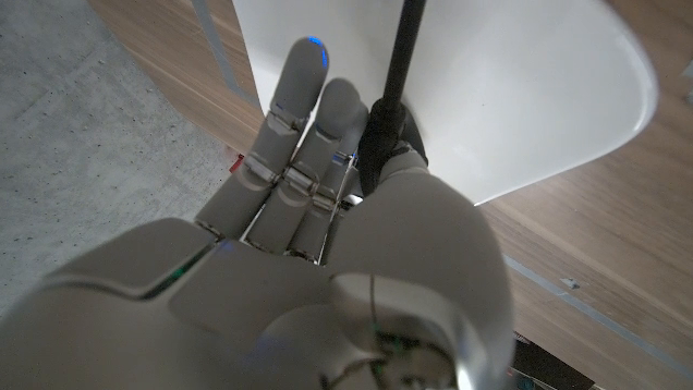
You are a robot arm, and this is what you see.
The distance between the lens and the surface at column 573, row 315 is 30.5 centimetres.
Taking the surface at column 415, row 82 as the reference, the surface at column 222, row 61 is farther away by 11.4 centimetres.
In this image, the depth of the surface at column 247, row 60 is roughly 22.7 centimetres.
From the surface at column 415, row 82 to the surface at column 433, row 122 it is 2.8 centimetres.
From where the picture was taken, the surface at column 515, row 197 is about 18.9 centimetres away.
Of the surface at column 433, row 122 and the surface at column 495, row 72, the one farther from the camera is the surface at column 433, row 122.
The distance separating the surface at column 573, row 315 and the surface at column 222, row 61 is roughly 49.5 centimetres.
